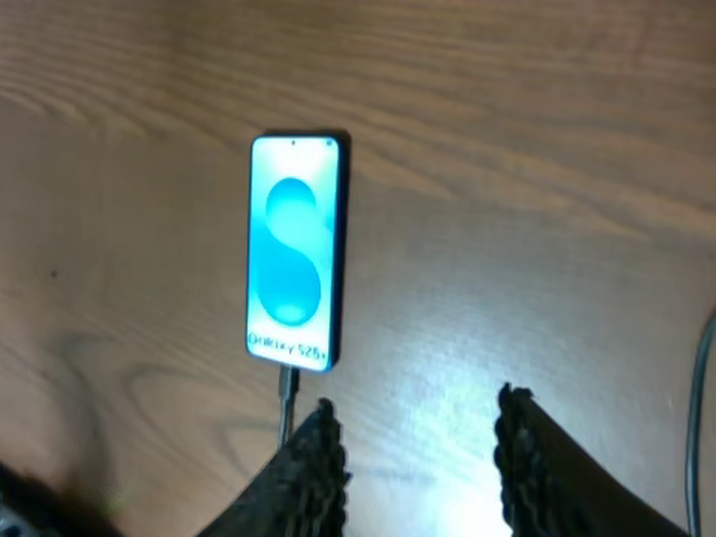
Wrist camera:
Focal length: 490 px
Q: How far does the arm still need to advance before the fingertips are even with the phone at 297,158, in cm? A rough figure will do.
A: Roughly 25 centimeters
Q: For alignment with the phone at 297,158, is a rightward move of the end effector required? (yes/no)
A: No
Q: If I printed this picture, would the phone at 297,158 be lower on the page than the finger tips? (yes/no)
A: No
